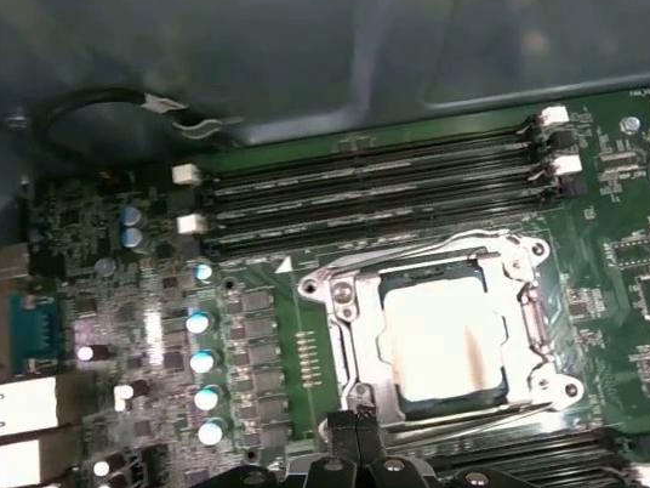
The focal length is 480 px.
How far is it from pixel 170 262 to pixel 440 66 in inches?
5.07

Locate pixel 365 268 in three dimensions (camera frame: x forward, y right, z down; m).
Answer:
(0.193, 0.016, 0.010)

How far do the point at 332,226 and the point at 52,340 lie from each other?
0.393 ft

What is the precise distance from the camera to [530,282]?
18.8 centimetres

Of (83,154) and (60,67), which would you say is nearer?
(60,67)

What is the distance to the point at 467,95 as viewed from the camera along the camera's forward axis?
0.195m

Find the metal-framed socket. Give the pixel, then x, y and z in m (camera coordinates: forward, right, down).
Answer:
(347, 298), at (0.188, 0.009, 0.021)

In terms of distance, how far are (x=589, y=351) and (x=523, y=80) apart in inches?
4.34

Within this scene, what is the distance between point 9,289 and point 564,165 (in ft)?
0.718

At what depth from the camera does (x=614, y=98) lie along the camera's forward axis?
0.681ft

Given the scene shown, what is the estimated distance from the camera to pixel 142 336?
7.57 inches

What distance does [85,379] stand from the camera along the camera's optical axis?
18.4 cm

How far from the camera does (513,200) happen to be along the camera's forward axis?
0.646 feet

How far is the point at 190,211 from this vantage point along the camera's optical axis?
0.185 metres

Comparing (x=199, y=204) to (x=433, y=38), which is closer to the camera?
(x=433, y=38)

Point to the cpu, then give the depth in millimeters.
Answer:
(443,342), 183 millimeters

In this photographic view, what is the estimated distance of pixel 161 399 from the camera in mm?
188

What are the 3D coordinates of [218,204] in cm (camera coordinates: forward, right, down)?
(19.6, -4.3, -1.6)

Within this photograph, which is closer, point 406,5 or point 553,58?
point 406,5
